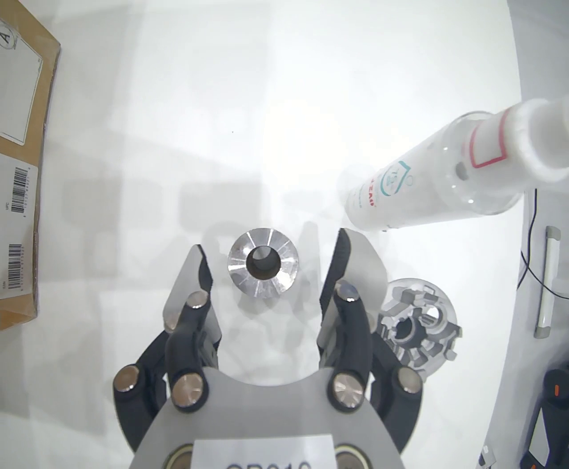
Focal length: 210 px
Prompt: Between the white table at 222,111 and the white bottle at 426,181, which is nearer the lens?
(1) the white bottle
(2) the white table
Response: 1

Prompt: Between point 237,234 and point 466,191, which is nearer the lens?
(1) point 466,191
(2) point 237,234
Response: 1

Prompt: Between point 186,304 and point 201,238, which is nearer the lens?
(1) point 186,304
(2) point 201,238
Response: 1

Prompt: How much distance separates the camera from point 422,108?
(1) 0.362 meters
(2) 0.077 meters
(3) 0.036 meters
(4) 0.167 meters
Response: 4

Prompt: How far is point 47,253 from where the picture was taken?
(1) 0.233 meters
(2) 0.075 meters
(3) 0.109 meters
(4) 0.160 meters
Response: 4

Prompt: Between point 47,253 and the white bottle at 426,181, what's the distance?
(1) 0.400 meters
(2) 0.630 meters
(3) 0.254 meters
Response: 3

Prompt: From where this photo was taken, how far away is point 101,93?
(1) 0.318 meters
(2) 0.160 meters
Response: 2

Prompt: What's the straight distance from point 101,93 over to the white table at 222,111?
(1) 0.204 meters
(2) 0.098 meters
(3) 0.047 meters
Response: 2

